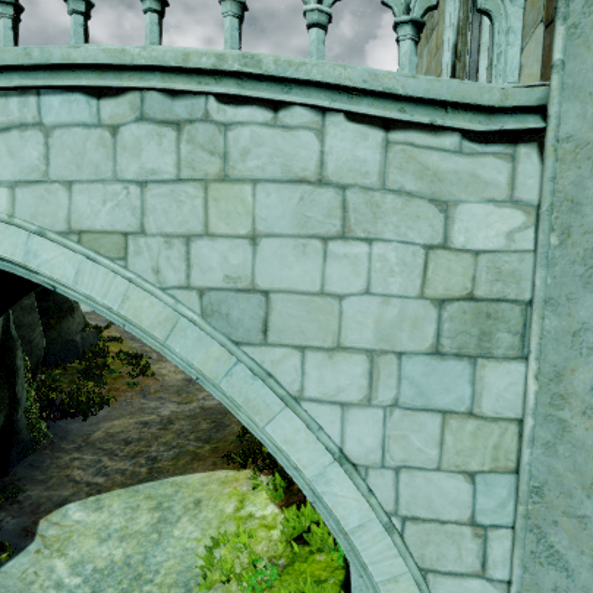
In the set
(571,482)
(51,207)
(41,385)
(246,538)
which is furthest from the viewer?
(41,385)

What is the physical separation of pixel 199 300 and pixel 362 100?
192cm

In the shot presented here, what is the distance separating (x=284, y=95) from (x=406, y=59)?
3.15ft

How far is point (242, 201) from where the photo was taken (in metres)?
3.59

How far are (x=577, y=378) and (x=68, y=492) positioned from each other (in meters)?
9.62

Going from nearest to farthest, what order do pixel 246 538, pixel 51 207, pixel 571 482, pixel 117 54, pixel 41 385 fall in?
pixel 571 482, pixel 117 54, pixel 51 207, pixel 246 538, pixel 41 385

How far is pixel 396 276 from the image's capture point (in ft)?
11.7

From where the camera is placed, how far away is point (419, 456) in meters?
3.73

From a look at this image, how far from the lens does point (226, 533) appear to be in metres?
7.78

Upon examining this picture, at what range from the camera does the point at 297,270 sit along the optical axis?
3.62m

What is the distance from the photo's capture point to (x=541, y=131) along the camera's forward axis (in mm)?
3318

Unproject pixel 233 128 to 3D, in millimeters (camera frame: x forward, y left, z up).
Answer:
(3520, 496, 1295)

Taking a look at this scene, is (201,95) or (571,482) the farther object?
(201,95)

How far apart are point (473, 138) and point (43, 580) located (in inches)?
333

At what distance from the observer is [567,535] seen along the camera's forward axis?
3.18 m

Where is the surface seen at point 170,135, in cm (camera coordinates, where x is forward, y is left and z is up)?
(356, 100, 127)

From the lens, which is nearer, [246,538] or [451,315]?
[451,315]

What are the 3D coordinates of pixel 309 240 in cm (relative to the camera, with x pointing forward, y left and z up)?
(359, -8, 43)

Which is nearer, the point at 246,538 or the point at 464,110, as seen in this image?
the point at 464,110

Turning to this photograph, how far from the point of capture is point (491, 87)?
3.22 meters

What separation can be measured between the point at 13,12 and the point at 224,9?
190 cm

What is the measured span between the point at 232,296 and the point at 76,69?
2162 mm

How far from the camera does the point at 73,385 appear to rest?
51.5 feet
